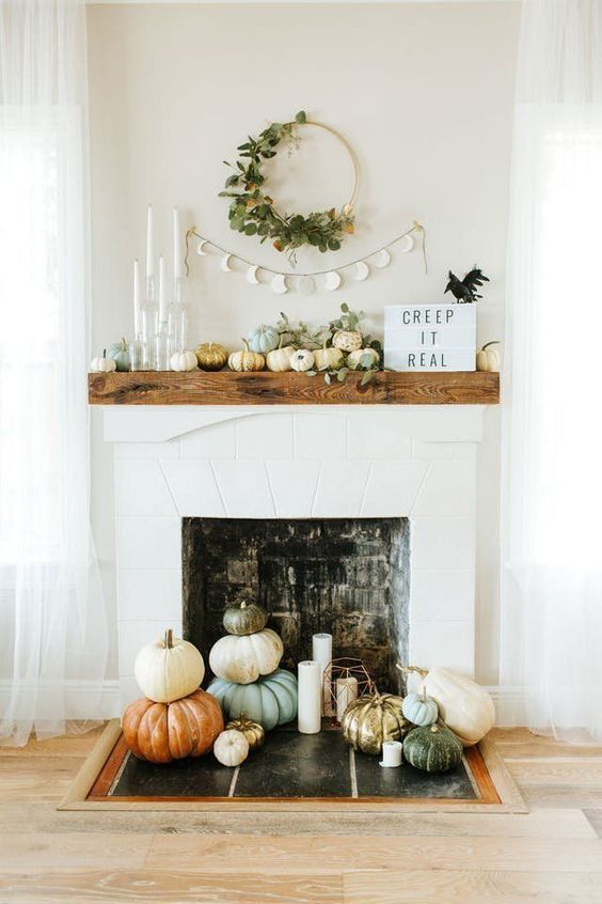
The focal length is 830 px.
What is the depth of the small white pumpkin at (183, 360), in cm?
277.3
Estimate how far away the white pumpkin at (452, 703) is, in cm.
275.6
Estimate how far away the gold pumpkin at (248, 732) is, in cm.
273.8
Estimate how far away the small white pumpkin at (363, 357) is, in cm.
275.4
